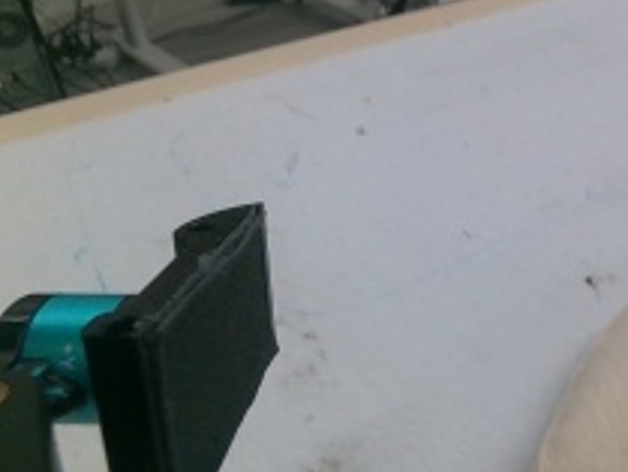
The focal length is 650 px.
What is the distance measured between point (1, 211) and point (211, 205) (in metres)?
0.098

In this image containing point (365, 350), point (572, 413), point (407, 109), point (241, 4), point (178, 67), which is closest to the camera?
point (572, 413)

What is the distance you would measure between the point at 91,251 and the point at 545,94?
253 mm

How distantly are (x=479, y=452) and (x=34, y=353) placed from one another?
157 millimetres

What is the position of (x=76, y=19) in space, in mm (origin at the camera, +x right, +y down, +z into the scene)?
(-711, -666, 2122)

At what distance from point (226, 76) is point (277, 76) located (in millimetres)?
32

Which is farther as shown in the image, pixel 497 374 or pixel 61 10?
pixel 61 10

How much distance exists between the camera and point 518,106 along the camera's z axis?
0.355m

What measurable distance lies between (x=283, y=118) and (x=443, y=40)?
135 mm

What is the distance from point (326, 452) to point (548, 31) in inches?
13.26

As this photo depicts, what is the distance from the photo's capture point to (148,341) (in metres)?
0.071

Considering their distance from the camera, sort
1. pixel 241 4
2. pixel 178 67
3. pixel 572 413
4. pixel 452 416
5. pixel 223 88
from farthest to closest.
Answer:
1. pixel 241 4
2. pixel 178 67
3. pixel 223 88
4. pixel 452 416
5. pixel 572 413

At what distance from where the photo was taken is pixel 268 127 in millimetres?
364

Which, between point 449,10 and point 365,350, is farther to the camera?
point 449,10

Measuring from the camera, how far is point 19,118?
1.313 feet

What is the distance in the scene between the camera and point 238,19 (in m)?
2.099

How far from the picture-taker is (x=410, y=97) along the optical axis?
374 mm

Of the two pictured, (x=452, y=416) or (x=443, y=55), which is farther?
(x=443, y=55)

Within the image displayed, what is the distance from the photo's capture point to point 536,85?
37.1 cm

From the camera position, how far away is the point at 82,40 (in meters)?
1.979

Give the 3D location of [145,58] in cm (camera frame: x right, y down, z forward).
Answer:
(-44.6, -48.6, 186.3)

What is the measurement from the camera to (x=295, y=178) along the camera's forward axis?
0.324 metres

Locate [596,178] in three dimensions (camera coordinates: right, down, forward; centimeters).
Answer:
(13.7, -2.8, 29.7)
